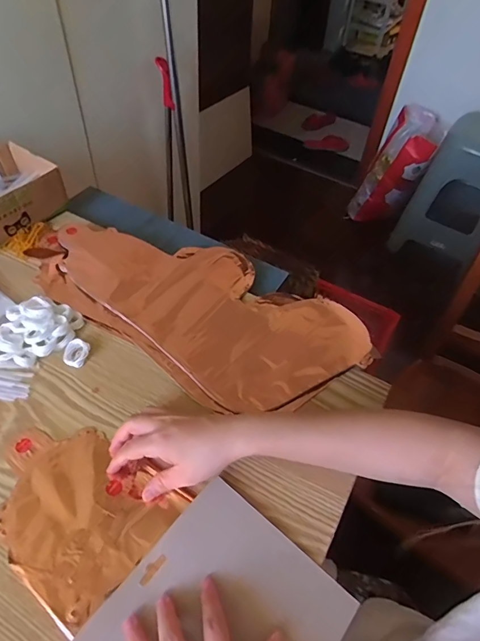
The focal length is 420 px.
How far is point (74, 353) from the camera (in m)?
0.486
